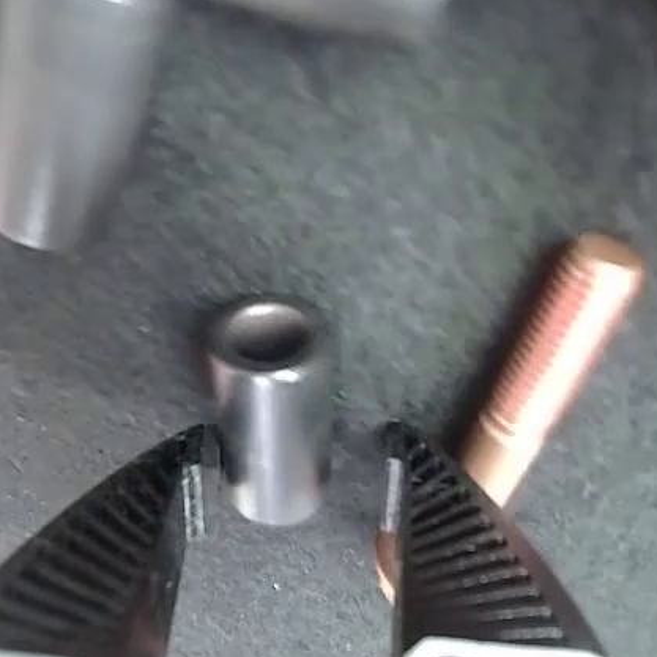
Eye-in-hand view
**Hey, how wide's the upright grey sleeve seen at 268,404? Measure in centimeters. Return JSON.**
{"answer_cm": 2.0}

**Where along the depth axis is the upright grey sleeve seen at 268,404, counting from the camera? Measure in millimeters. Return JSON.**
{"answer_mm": 114}

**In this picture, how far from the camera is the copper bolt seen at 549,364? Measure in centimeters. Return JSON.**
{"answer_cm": 10.8}

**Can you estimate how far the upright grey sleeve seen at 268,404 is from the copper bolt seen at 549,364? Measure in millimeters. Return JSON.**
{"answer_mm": 43}

